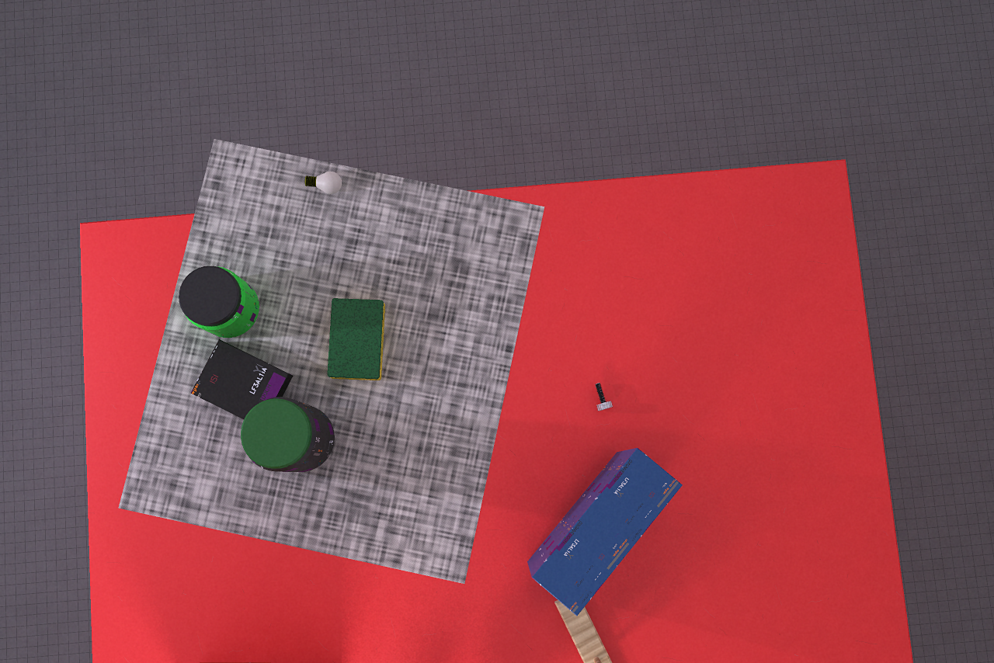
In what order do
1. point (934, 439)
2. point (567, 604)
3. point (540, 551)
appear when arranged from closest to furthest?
point (567, 604), point (540, 551), point (934, 439)

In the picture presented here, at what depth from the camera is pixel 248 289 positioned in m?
1.243

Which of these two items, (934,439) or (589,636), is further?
(934,439)

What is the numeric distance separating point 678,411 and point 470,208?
0.360 meters

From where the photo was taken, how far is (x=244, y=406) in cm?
124.5

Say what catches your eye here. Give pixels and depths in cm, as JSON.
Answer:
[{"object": "box", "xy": [602, 528], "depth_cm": 105.5}]

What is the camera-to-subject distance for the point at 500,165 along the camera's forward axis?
2.138m

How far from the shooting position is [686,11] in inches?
85.90

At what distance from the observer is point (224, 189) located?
4.300 feet

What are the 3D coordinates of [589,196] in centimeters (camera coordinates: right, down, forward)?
(11.6, -17.1, 130.7)

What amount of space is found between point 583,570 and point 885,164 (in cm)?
142.3

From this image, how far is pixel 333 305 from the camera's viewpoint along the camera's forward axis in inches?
49.69

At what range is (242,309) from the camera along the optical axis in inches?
47.75

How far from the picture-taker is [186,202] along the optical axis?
2132mm

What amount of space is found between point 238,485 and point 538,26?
1.301 meters

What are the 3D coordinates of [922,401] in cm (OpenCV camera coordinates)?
(84.6, 14.0, 206.6)

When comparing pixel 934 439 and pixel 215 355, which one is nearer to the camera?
pixel 215 355

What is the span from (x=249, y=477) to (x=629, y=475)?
480 millimetres
